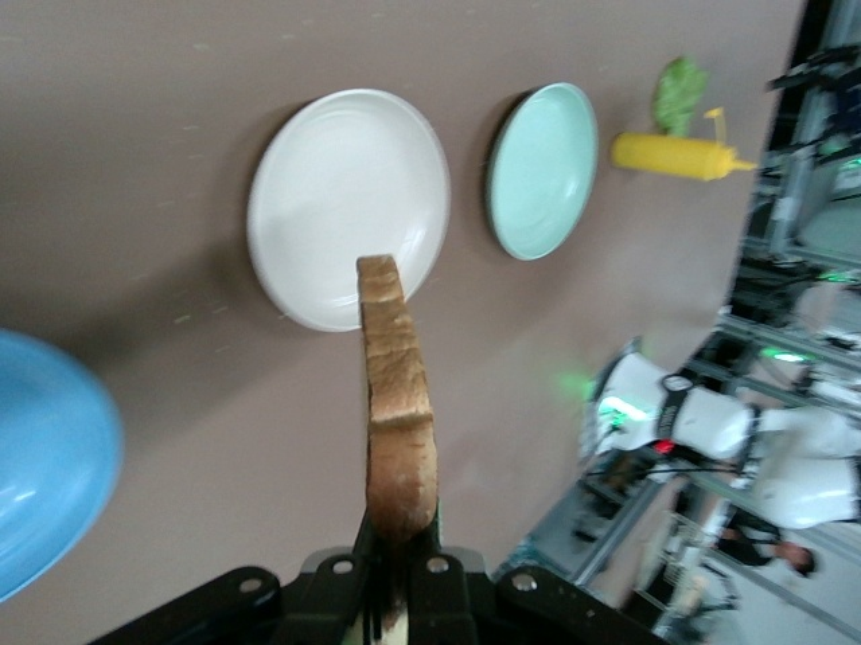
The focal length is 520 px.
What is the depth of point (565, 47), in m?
0.602
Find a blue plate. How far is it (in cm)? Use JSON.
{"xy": [47, 458], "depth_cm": 34.2}
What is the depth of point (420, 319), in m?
0.576
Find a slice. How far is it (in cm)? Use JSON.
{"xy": [396, 403], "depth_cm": 14.4}
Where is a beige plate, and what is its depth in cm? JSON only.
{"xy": [347, 206], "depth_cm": 44.7}
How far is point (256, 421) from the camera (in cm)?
46.2
